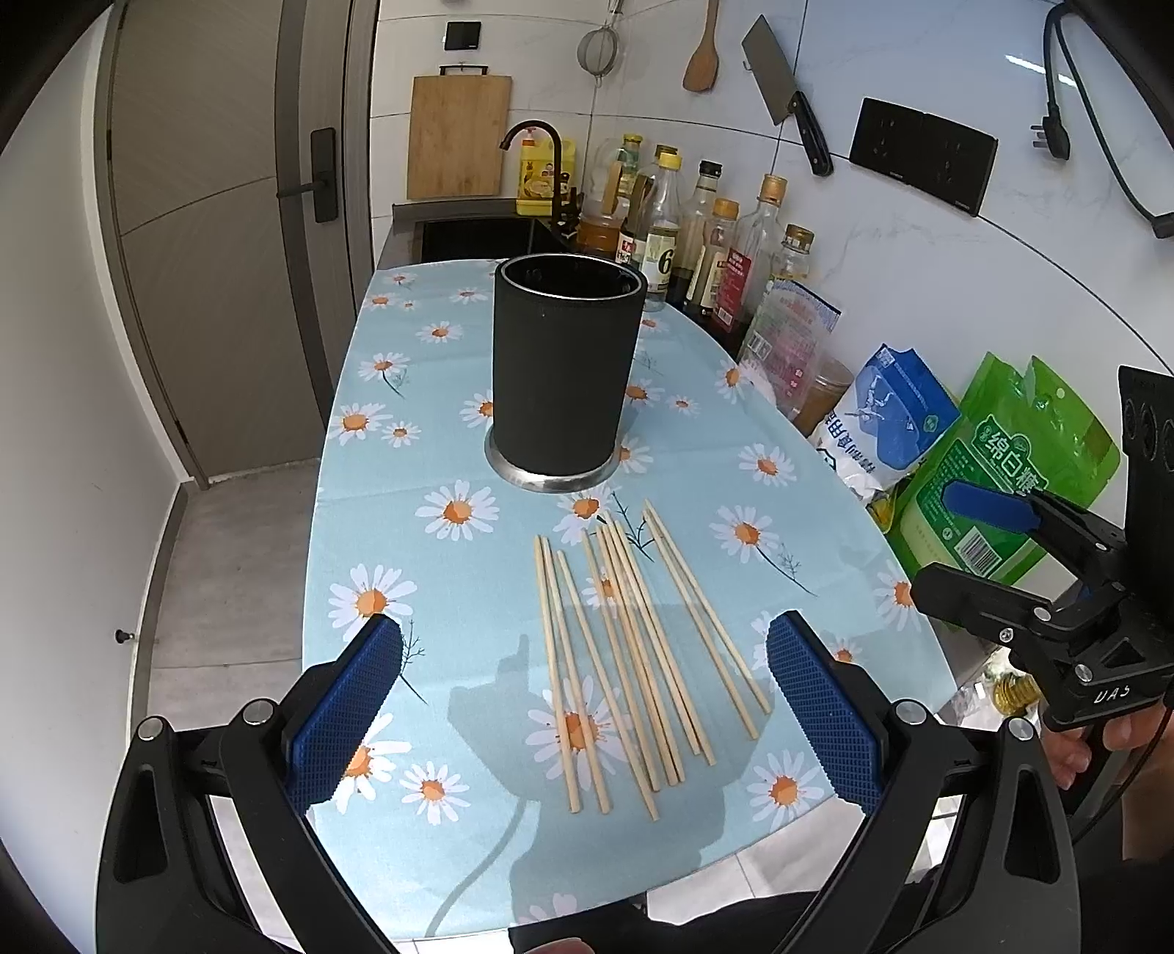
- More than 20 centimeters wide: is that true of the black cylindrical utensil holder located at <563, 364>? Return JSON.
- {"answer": false}
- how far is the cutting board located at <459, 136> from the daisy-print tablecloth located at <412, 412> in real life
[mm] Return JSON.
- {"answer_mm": 970}
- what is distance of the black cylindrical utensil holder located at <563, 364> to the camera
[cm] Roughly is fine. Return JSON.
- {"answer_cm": 29}
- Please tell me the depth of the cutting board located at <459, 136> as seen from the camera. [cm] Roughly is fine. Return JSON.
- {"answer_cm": 87}
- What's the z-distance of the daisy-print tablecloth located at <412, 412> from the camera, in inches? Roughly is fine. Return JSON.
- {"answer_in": 16}
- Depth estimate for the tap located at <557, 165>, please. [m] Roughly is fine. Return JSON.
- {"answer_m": 0.91}
